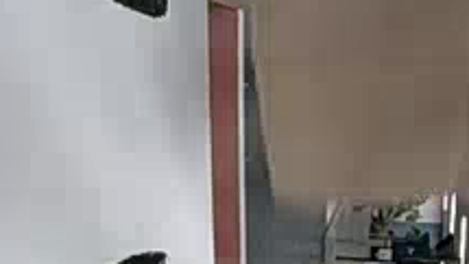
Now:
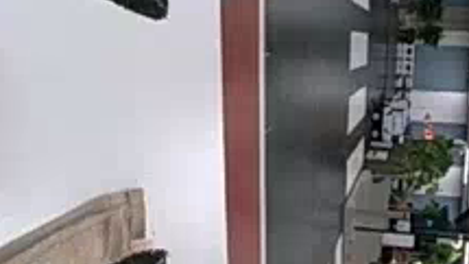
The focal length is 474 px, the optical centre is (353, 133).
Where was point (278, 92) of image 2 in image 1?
[257, 122]
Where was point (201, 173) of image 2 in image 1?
[192, 198]
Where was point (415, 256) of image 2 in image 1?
out of view
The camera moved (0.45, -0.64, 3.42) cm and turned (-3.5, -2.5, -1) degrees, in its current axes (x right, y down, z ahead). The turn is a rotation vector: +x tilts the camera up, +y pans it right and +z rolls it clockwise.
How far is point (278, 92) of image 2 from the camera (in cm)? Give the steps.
In image 1: (257, 122)
Lens distortion: small
With the camera's turn undone = (257, 122) rotated by (3.5, 2.5, 1) degrees = (279, 92)
Shift in x = 279 - 278 = 1 px, too small to triangulate
Depth by eye ≈ 348.0 cm
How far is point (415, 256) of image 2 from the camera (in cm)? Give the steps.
In image 1: out of view, so can't triangulate
Depth by eye ≈ 1032.2 cm
